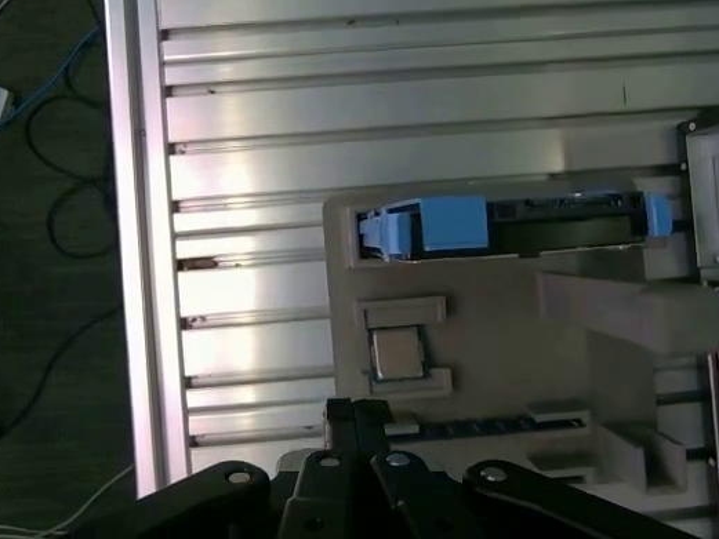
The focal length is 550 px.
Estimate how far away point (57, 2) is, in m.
1.219
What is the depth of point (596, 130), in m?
0.383
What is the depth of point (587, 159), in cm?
38.2
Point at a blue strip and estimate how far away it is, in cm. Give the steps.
Location: (660, 225)
Edge pixels: (657, 193), (661, 236)
Apparent size = sqrt((661 - 657)**2 + (236 - 193)**2) = 43 px
True size ~ 1.7 cm
Depth = focal length * true size / apparent size = 550 * 1.7 / 43 = 21.7 cm
